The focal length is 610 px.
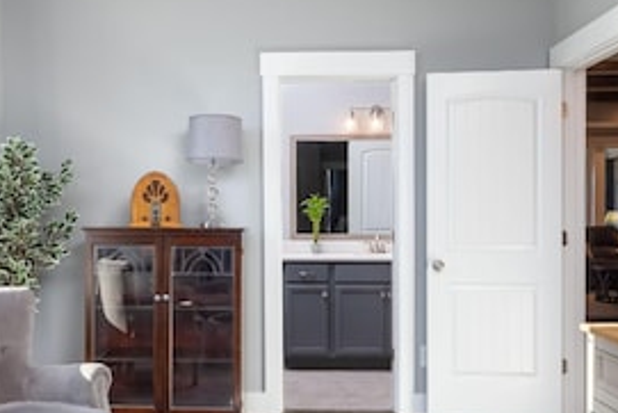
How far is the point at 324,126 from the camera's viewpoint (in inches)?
218

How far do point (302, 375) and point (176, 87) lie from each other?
2384mm

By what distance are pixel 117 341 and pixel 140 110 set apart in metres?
1.42

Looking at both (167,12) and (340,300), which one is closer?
(167,12)

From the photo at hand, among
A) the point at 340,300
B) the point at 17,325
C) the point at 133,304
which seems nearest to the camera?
the point at 17,325

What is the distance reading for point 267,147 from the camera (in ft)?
12.4

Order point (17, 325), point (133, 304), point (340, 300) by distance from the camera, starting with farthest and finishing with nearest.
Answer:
point (340, 300) → point (133, 304) → point (17, 325)

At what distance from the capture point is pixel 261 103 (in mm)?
3830

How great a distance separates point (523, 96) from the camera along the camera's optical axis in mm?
3662

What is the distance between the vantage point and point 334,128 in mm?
5543

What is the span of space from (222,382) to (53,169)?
170 cm

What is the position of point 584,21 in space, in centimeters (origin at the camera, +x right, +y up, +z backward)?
(147, 98, -342)

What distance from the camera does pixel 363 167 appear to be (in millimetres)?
5484

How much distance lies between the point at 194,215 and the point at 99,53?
3.86ft

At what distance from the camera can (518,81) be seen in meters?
3.66

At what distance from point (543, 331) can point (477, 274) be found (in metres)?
0.50

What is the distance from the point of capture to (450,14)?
3874mm

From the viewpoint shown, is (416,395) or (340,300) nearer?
(416,395)

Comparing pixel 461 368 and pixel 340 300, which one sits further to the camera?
pixel 340 300

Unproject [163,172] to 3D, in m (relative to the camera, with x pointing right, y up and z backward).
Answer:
(-0.92, 0.21, -3.81)

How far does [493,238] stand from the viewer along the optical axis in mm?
3651

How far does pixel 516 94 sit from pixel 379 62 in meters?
0.82

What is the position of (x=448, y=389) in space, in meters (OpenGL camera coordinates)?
(0.82, -1.09, -3.64)
